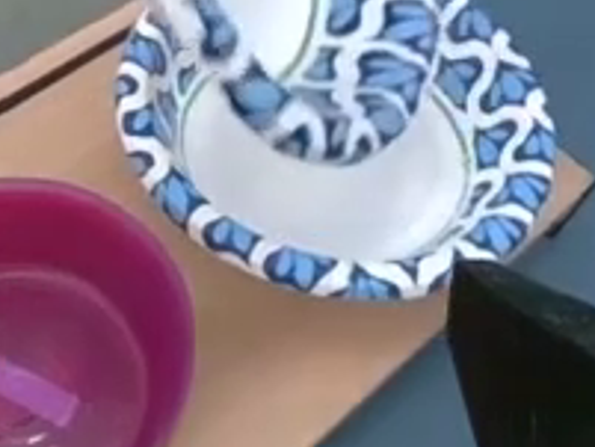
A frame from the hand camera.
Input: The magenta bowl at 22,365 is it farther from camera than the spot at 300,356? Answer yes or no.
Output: no
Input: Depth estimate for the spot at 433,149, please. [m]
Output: approximately 0.443 m
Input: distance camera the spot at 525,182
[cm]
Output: approximately 41.0 cm
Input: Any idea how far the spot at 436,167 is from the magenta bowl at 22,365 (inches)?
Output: approximately 8.0 in
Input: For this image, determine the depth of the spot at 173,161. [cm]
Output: approximately 37.6 cm
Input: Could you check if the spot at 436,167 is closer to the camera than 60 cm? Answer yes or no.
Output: yes
